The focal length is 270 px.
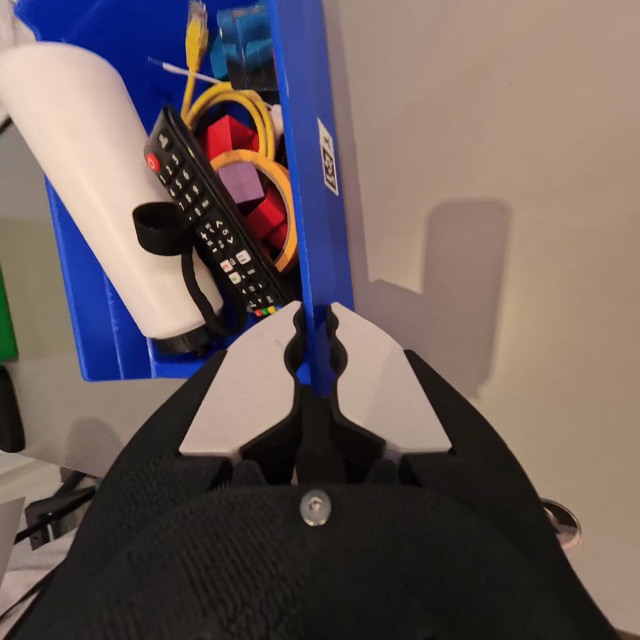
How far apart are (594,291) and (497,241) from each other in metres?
0.06

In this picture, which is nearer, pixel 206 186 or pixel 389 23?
pixel 206 186

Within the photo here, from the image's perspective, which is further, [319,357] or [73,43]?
[73,43]

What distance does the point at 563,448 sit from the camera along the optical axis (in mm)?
172

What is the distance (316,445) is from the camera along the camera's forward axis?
22.9 cm

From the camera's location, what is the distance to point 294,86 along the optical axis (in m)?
0.13

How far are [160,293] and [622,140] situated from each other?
0.29 meters

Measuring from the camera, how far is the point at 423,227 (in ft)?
0.62

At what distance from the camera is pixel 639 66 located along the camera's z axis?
5.43 inches

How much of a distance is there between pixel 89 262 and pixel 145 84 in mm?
173

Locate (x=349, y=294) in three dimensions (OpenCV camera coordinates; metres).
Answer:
(0.021, -0.019, 0.198)

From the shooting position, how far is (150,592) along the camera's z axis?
0.133ft

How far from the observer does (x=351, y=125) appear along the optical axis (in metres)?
0.20

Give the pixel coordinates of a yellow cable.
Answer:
[245,101]

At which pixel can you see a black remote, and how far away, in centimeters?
(207, 221), 16.6 centimeters

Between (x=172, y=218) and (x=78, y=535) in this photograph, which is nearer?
(x=78, y=535)

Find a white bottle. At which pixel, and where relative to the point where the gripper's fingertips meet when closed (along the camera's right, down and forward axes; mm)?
[86,173], offset (-149, -87, 28)

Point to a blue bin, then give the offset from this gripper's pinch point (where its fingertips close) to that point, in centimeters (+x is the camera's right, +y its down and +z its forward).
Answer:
(304, 173), offset (-0.6, -6.6, -1.2)

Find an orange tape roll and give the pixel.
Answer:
[287,194]

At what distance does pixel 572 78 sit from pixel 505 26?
5.1cm

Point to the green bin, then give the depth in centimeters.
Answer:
(4, 312), 50.1 centimeters

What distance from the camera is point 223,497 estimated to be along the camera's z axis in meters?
0.05

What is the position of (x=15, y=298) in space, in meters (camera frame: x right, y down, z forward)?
(-0.558, -0.039, 0.492)
